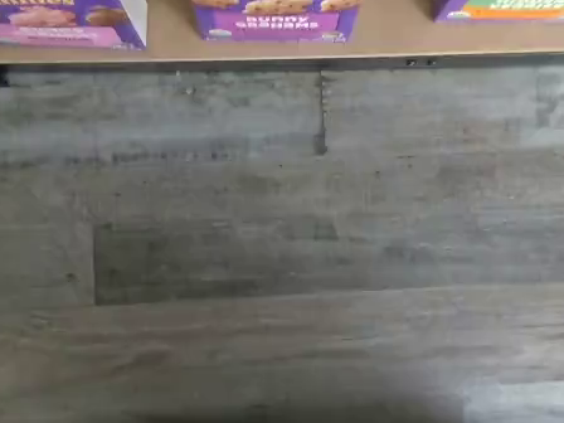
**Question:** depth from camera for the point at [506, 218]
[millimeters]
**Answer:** 778

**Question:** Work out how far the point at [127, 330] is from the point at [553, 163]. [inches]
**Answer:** 18.4

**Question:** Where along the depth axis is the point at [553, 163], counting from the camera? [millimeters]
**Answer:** 786

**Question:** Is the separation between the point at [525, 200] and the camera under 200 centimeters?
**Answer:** yes

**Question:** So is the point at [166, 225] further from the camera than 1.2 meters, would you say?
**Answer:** no

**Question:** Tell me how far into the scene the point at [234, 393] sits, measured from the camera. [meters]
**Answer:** 0.756

